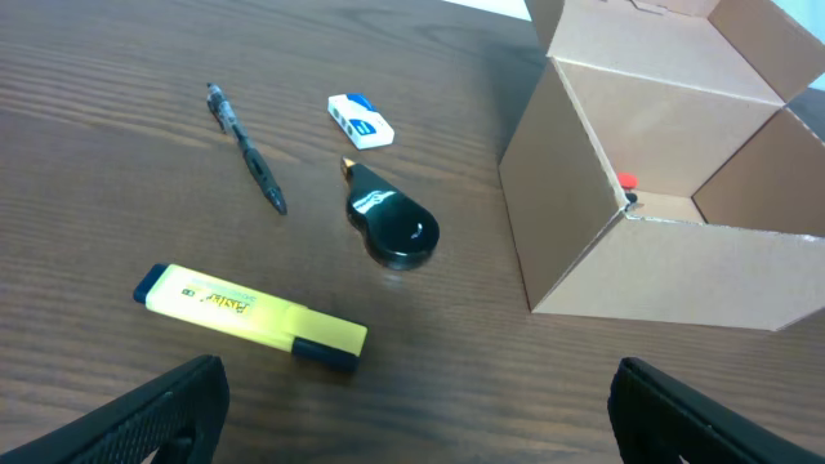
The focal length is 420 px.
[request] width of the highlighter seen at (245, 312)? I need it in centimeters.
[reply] I'd put it at 2.4 cm.
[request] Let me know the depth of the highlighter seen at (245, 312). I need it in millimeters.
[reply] Around 207 mm.
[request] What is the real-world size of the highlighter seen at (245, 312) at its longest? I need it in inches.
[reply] Around 4.5 in, longest side.
